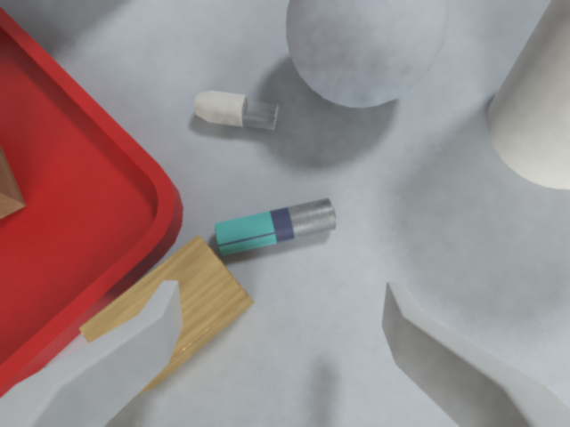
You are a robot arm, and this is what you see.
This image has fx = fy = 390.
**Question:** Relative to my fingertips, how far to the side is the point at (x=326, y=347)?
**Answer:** right by 1.8 centimetres

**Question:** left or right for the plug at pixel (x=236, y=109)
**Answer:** left

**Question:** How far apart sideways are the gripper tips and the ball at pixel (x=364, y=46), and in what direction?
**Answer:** right by 3.0 centimetres

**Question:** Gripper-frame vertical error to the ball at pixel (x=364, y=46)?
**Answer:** up by 7.6 centimetres

